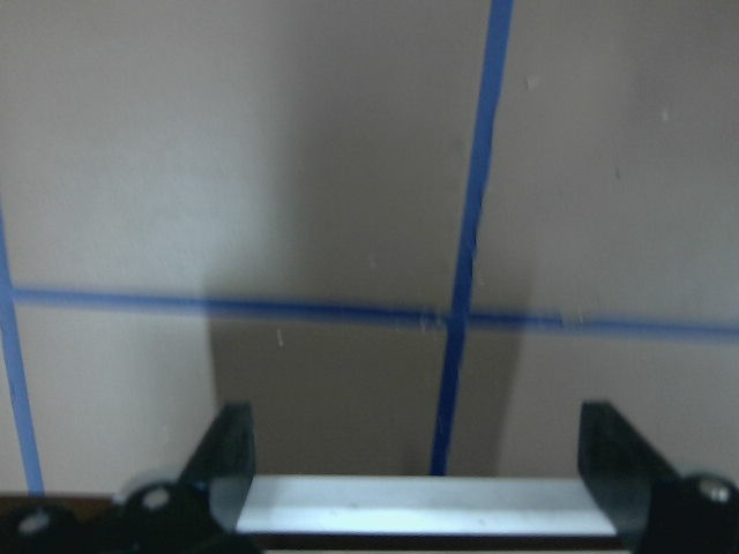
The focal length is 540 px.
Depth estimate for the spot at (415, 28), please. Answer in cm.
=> 25 cm.
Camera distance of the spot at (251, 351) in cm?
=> 29 cm.
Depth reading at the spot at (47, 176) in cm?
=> 27 cm.
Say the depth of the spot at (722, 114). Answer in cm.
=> 26 cm.
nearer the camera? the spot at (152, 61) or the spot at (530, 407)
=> The spot at (152, 61).
